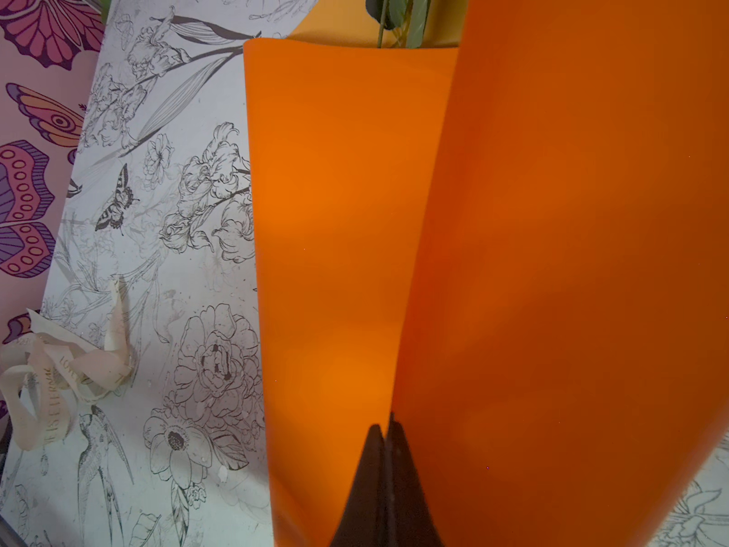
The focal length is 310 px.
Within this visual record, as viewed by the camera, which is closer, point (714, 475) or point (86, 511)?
point (714, 475)

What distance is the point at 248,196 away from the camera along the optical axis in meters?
0.301

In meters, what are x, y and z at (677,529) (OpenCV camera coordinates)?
(0.151, 0.115, 0.141)

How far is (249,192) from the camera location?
300mm

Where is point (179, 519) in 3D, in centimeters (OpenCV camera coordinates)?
(-16.4, 20.6, 29.2)

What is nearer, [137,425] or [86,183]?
[137,425]

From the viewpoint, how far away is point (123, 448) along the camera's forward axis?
34.0cm

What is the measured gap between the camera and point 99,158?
44.1 cm

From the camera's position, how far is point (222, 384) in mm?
287

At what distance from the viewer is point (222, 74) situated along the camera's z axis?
0.342 m

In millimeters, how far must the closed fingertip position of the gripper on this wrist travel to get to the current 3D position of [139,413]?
347

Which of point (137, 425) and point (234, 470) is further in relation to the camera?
point (137, 425)

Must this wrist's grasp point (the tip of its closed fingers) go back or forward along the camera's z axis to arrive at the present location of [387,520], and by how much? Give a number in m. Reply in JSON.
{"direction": "back", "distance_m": 0.031}

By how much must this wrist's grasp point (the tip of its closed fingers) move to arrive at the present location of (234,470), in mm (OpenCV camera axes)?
(-113, 106, 174)

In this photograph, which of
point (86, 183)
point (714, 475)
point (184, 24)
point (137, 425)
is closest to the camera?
point (714, 475)

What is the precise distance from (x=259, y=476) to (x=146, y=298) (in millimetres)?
223

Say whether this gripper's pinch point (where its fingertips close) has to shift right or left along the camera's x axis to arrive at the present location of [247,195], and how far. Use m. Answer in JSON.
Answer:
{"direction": "left", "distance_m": 0.116}

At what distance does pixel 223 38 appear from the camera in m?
0.349

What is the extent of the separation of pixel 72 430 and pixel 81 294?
0.152 metres

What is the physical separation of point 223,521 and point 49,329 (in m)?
0.371

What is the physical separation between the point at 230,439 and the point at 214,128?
0.288 m

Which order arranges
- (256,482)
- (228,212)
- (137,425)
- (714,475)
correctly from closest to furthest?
(714,475)
(256,482)
(228,212)
(137,425)

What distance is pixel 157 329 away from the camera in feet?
1.110

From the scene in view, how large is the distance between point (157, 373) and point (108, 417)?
0.092 m

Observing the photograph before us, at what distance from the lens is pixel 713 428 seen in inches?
5.24

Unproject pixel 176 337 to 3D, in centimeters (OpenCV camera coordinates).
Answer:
(-18.8, 5.9, 32.4)

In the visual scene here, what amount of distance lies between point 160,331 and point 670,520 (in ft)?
1.353
